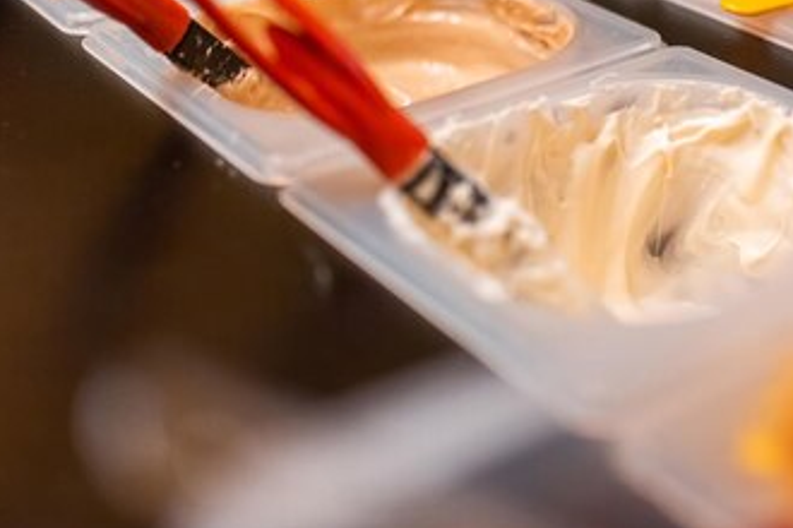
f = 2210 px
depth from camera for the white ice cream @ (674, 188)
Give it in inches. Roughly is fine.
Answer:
25 inches
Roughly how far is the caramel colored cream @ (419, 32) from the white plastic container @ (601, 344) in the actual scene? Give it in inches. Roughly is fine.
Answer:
9 inches
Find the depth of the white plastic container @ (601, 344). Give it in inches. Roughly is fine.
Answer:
21 inches
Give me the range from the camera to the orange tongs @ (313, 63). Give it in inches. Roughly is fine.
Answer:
22 inches
